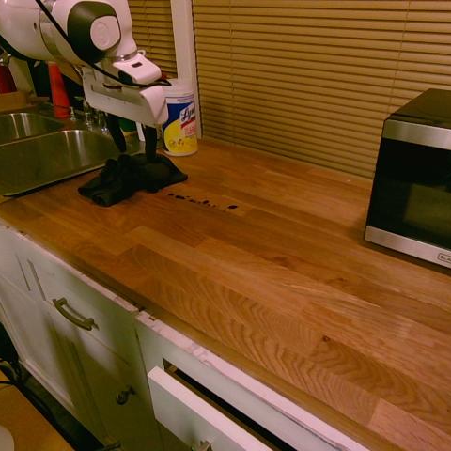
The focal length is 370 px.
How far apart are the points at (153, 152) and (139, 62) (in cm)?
17.8
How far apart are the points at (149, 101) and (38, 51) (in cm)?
17.7
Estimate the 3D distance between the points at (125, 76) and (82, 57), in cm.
9.1
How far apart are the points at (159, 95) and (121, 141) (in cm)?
18.5
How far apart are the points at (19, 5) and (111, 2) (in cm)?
13.0
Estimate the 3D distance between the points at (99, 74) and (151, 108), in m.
0.11
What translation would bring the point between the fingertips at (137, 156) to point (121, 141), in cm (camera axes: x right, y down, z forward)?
-3.4, -3.3, -0.1
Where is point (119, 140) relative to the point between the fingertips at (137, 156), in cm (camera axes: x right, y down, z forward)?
-3.7, -3.3, -0.7
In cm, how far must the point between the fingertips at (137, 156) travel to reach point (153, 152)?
5.7
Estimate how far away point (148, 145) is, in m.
0.75
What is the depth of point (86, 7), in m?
0.53
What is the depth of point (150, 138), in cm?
74.6
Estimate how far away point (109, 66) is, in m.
0.64
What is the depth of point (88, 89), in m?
0.74
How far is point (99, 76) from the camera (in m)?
0.67
